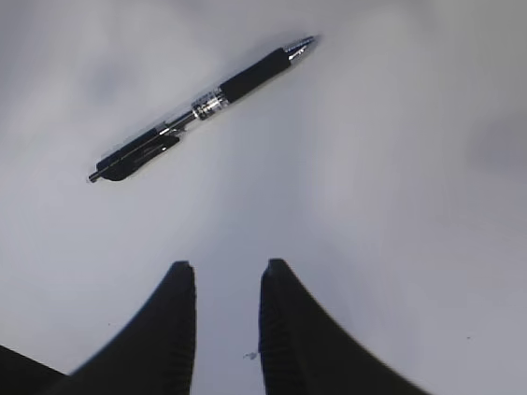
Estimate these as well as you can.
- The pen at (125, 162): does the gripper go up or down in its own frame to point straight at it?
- Down
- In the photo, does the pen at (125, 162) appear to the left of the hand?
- Yes
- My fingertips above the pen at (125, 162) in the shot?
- No
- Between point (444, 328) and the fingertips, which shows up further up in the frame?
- The fingertips
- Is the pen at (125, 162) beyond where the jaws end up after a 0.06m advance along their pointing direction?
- Yes
